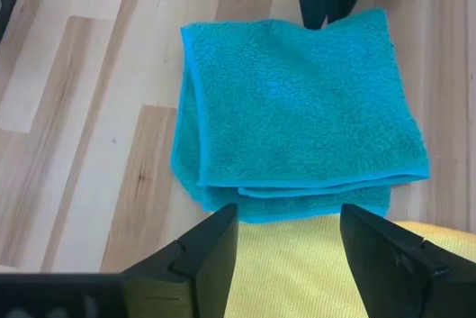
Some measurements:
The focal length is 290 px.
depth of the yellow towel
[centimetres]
20 centimetres
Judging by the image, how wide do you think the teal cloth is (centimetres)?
17 centimetres
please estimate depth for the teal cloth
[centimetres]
20 centimetres
